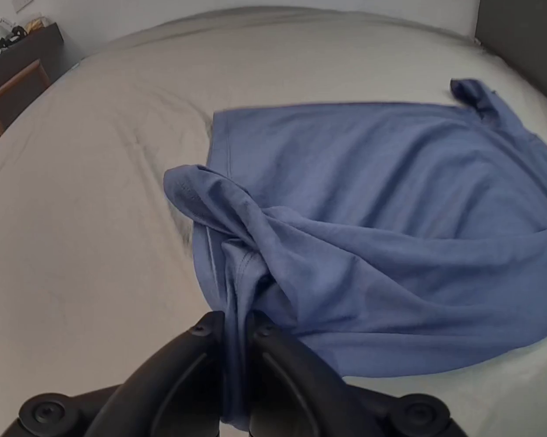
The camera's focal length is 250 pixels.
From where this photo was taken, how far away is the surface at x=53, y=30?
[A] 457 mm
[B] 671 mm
B
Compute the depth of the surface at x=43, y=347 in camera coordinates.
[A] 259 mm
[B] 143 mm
B
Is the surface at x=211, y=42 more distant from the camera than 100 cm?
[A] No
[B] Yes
A
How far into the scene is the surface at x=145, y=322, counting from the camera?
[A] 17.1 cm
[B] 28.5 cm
A
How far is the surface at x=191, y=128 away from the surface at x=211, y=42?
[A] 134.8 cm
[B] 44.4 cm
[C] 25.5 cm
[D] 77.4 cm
B
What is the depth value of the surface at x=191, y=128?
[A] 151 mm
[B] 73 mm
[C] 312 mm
C
